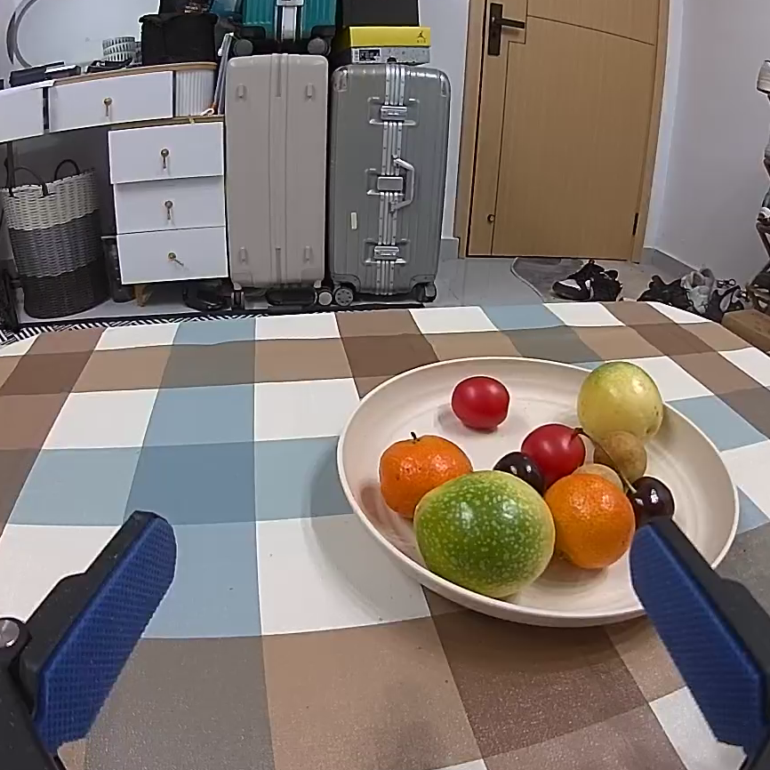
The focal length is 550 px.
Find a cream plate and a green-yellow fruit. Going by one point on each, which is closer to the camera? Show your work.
Cream plate: at (413, 401), depth: about 35.9 cm
Green-yellow fruit: at (483, 530), depth: about 21.0 cm
Comparison: 21.0 < 35.9
Answer: green-yellow fruit
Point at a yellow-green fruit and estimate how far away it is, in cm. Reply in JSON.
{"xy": [621, 397], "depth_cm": 31.5}
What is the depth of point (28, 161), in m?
1.544
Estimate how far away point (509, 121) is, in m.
2.407
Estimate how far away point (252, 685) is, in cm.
18.6
